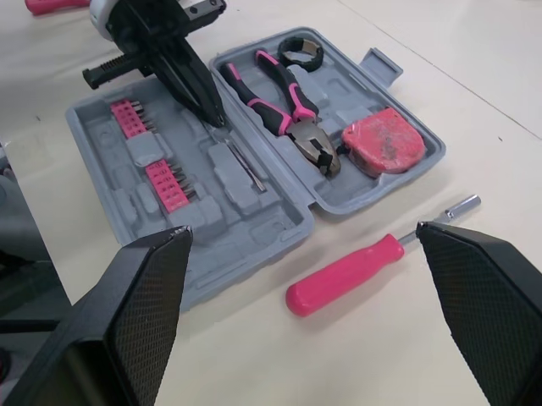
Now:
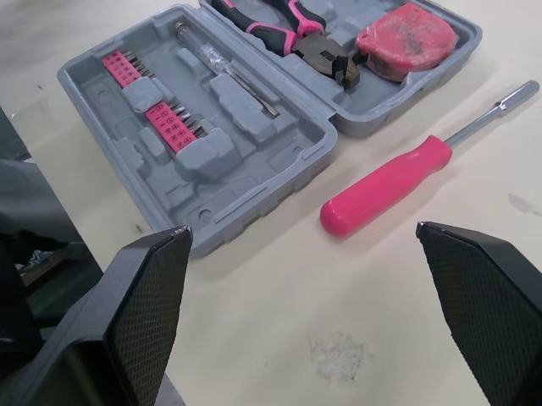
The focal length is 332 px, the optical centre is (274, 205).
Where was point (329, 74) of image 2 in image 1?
[315, 161]
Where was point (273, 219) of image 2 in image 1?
[248, 290]
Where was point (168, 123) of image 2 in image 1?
[165, 182]
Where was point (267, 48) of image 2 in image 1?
[264, 125]
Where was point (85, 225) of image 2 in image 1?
[71, 267]
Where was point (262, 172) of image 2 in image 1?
[243, 243]
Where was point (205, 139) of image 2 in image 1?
[197, 206]
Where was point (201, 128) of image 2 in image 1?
[194, 191]
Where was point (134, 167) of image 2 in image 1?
[127, 219]
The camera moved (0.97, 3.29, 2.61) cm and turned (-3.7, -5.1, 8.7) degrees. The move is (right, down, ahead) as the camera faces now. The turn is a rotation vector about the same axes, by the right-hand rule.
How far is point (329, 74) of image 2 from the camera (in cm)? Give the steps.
In image 1: (315, 161)
Lens distortion: small
With the camera's turn undone = (315, 161) rotated by (3.7, 5.1, -8.7) degrees = (337, 130)
Shift in y = 130 - 74 = 56 px
Pixels from centre = 130 - 205 = -75 px
Depth = (focal length · move down - pixels from centre · move ahead) / shift = (332 · 3.29 - (-75) · 2.61) / 56 = (1092.28 - (-195.75)) / 56 = 1288.03 / 56 = 23.0 cm
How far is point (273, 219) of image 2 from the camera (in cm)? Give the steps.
In image 1: (248, 290)
Lens distortion: small
With the camera's turn undone = (248, 290) rotated by (3.7, 5.1, -8.7) degrees = (289, 268)
Shift in y = 268 - 219 = 49 px
Pixels from centre = 268 - 205 = 63 px
Depth = (focal length · move down - pixels from centre · move ahead) / shift = (332 · 3.29 - 63 · 2.61) / 49 = (1092.28 - 164.43) / 49 = 927.85 / 49 = 18.9 cm
